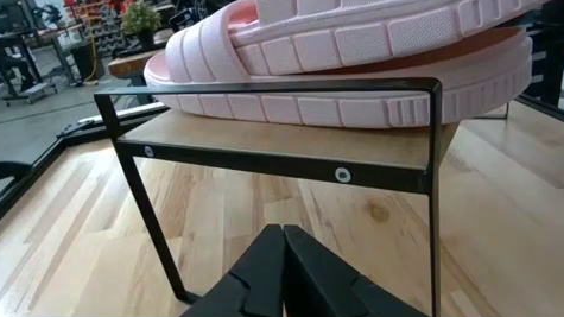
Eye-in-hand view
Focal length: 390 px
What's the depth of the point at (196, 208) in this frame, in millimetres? Roughly 456mm.
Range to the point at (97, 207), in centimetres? Around 49.9cm.
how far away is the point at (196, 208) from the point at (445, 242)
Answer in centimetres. Somewhere around 27.2cm.
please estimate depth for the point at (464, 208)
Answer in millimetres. 378mm.
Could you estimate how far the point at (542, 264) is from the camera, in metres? About 0.302m from the camera.
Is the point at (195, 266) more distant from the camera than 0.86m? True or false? false
